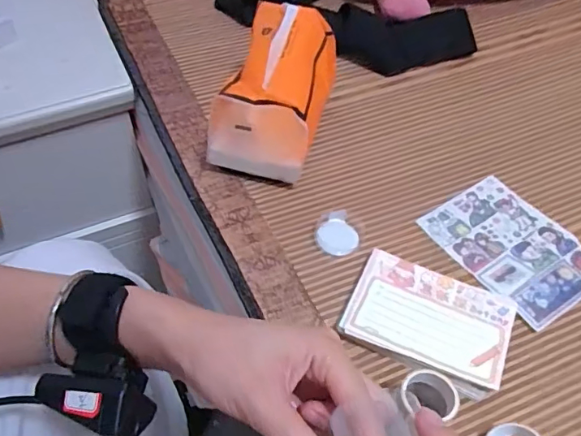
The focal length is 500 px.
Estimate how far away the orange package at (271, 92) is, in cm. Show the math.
Endpoints: (305, 6), (242, 174)
Physical size ≈ 16.6 cm
Apparent size = sqrt((305 - 242)^2 + (174 - 6)^2) = 179 px
Distance from the camera = focal length * physical size / apparent size = 500 * 16.6 / 179 = 46.4 cm
